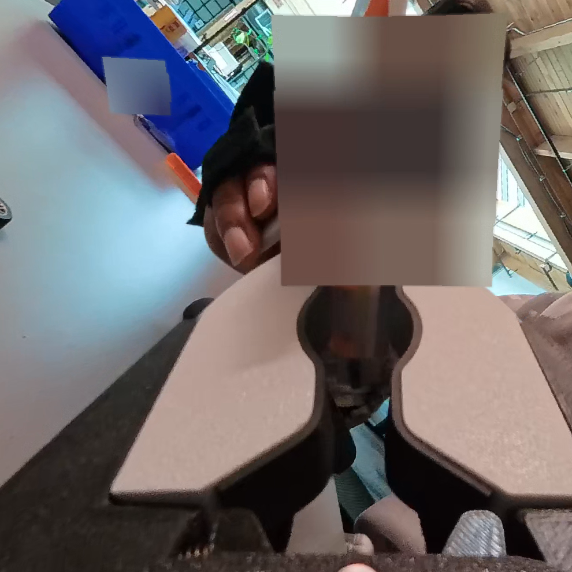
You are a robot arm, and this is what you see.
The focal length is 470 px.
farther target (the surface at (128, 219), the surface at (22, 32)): surface at (22, 32)
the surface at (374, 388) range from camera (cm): 11.9
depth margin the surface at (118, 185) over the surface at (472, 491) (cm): 37.2
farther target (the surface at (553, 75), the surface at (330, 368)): surface at (553, 75)
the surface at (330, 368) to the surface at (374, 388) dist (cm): 1.3
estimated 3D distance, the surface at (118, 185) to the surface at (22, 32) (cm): 23.0
